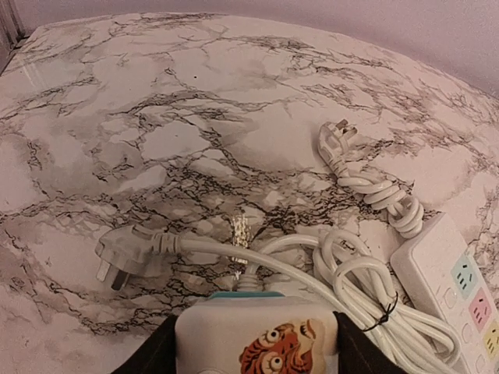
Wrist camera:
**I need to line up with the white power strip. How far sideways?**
0.150 m to the right, roughly.

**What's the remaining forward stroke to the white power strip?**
About 0.069 m.

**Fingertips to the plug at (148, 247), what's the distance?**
About 0.111 m from the plug at (148, 247).

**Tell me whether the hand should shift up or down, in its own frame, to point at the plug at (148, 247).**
The gripper should go down.

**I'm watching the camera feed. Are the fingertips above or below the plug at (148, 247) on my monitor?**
In the frame, the fingertips are below the plug at (148, 247).

